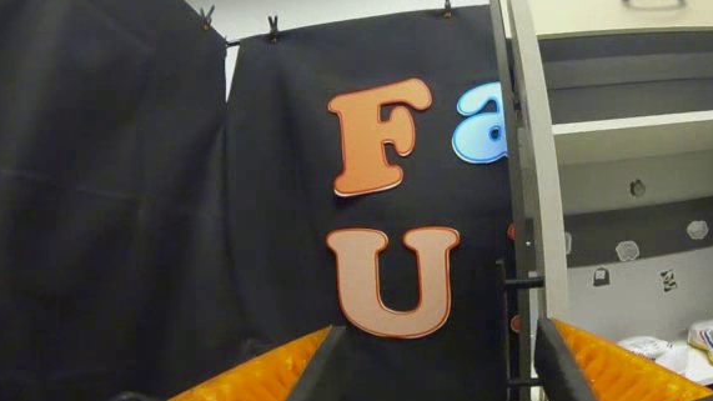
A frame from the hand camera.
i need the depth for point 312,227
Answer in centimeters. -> Approx. 104.3 cm
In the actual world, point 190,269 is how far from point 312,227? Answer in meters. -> Approx. 0.344 m
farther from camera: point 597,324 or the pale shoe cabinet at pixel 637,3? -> Point 597,324
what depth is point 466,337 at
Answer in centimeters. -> Approx. 88.2 cm
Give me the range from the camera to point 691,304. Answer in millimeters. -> Approx. 564 mm
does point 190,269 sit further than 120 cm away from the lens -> Nope
